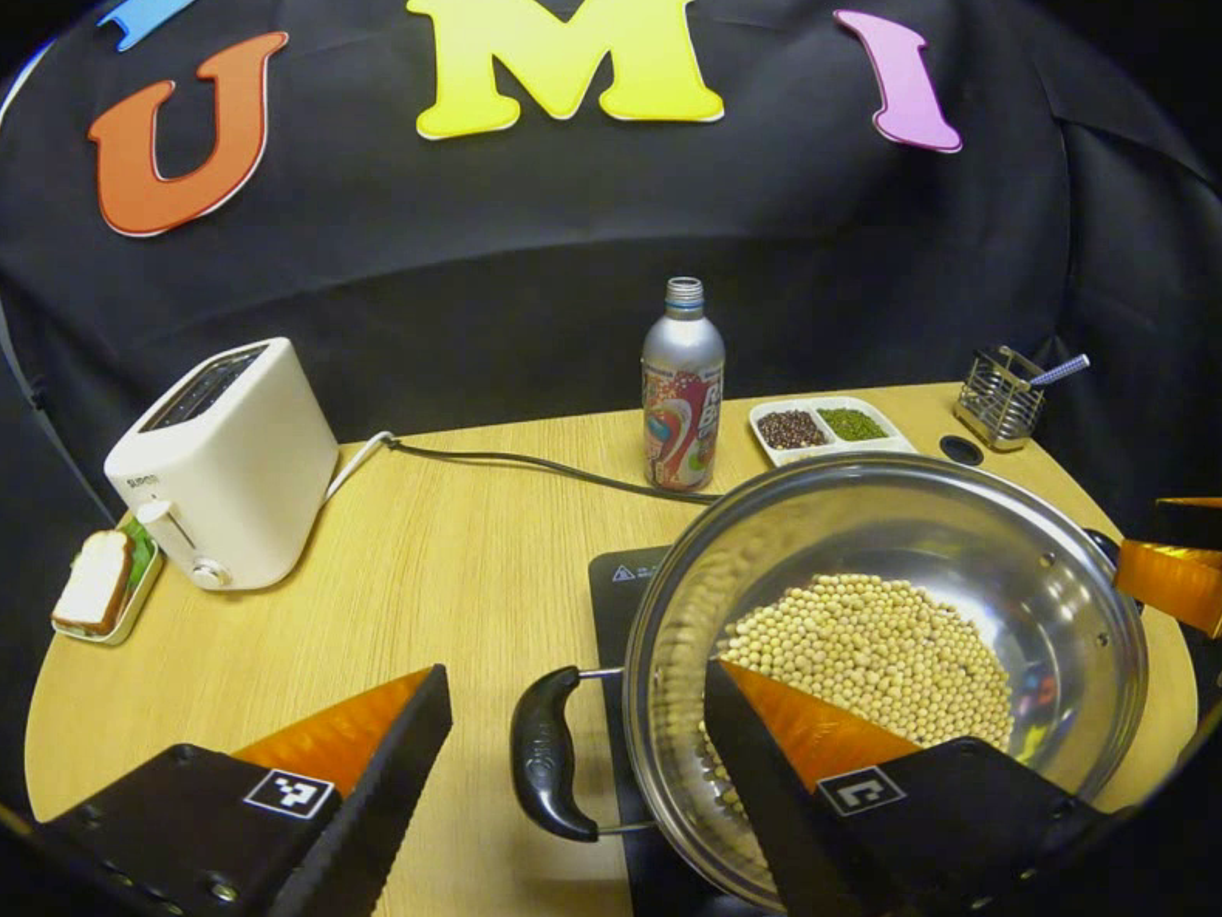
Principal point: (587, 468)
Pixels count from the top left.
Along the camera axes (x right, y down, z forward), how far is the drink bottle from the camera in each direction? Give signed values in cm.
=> (6.8, -6.4, 32.8)
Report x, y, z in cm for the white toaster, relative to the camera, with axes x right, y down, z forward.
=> (-24.8, -0.4, 27.9)
